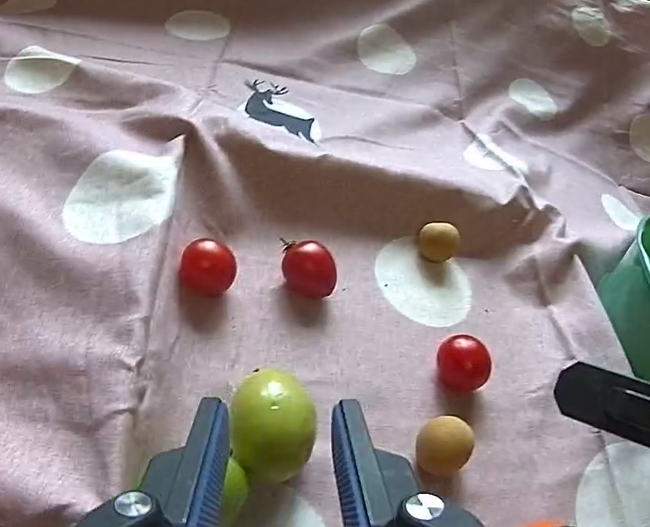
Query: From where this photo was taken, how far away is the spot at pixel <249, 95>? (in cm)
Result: It's roughly 37.6 cm from the lens.
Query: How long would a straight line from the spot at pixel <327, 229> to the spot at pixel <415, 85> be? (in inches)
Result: Estimated: 9.9 in.
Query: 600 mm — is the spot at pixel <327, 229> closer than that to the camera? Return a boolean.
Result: True
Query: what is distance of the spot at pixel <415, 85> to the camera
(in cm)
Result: It's about 46.5 cm away.
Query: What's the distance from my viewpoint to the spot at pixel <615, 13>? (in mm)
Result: Around 557 mm.
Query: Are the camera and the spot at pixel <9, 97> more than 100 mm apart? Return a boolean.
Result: True
